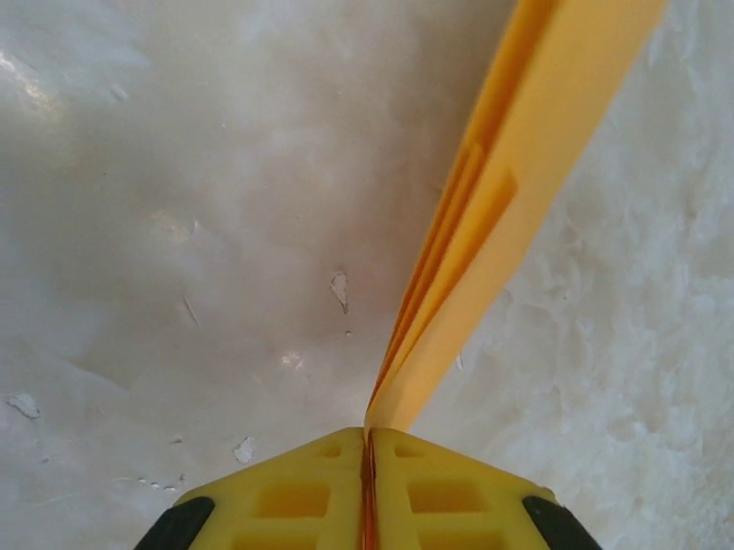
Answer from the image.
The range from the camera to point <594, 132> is 175 millimeters.
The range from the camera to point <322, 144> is 123 millimeters.
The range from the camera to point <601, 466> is 232 millimeters.
